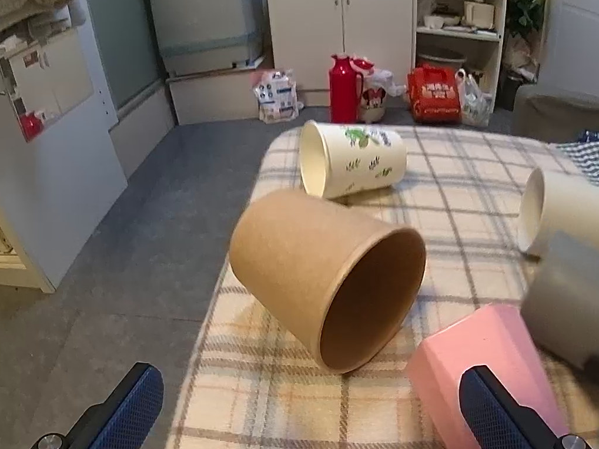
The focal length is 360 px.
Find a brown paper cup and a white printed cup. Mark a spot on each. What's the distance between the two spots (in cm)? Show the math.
Brown paper cup: pixel (338, 274), depth: about 15.4 cm
White printed cup: pixel (344, 160), depth: about 28.1 cm
Gap across the image: about 8.9 cm
Depth gap = 28.1 - 15.4 = 12.7 cm
Straight-line distance = sqrt(gap across the image^2 + depth gap^2) = sqrt(8.9^2 + 12.7^2) = 15.5 cm
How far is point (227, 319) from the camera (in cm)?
23.8
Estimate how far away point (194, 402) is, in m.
0.197
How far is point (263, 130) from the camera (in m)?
1.639
